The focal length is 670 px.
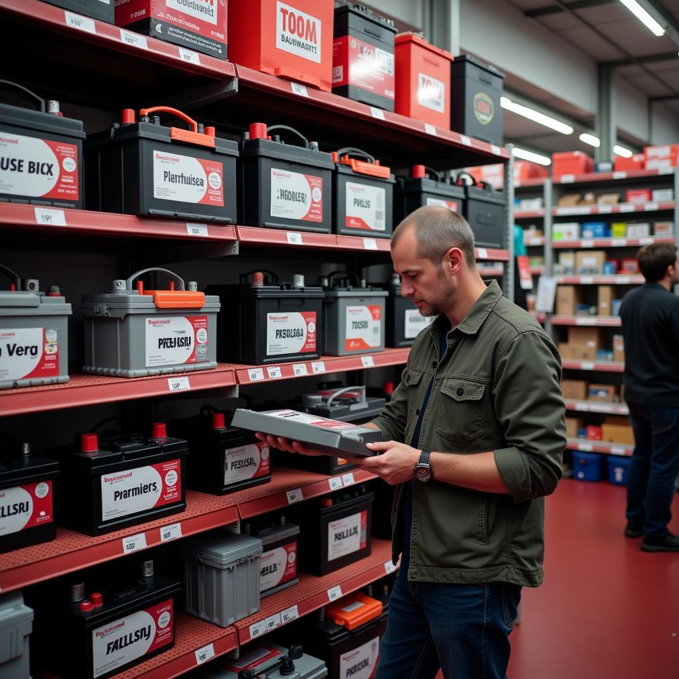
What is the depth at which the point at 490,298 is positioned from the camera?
1868 millimetres

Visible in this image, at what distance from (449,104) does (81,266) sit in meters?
2.04

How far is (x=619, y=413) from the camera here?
20.5 ft

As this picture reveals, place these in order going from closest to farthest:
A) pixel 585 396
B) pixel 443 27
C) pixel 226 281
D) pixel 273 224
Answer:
pixel 273 224, pixel 226 281, pixel 443 27, pixel 585 396

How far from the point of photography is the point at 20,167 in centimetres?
183

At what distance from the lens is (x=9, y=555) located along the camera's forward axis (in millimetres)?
1878

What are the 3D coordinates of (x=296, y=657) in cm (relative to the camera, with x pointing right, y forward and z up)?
(-17, 260, -124)

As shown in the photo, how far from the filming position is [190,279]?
3030 millimetres

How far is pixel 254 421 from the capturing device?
6.75ft

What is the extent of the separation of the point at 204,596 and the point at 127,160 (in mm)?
1567

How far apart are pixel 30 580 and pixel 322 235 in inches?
63.9

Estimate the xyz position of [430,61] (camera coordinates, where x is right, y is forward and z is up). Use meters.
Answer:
(0.46, 3.35, 1.39)

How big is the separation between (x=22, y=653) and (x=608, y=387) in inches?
226

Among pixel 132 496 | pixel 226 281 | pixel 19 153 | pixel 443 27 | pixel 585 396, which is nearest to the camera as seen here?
pixel 19 153

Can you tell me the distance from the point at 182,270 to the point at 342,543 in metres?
1.42

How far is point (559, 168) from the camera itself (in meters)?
7.06

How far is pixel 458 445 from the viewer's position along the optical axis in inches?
71.4

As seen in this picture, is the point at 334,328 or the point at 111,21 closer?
the point at 111,21

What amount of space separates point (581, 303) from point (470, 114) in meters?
3.58

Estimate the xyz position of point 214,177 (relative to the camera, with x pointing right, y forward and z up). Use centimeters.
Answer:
(-43, 232, 56)

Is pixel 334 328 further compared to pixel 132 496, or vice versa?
pixel 334 328

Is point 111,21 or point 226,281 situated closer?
point 111,21

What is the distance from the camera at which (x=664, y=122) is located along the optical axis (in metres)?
13.5
